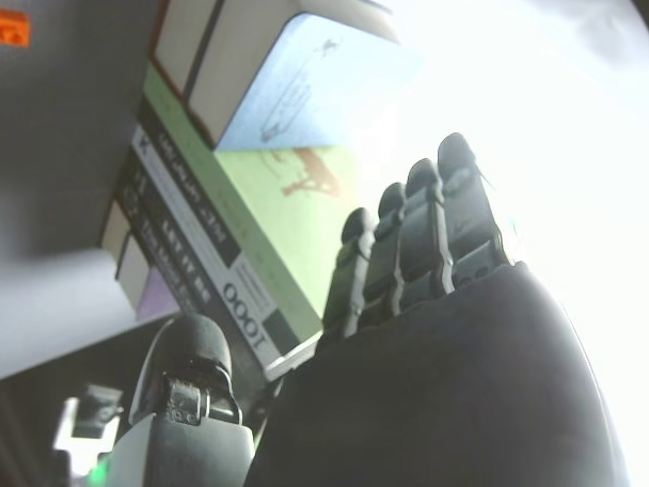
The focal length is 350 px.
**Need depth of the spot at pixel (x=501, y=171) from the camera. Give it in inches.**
9.7

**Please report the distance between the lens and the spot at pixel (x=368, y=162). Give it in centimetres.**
30.5

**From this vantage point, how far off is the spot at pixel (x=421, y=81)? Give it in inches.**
11.0

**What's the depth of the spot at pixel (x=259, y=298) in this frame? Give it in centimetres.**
19.5

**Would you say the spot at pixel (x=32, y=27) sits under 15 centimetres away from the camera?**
no

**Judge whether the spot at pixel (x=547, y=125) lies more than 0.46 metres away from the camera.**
no

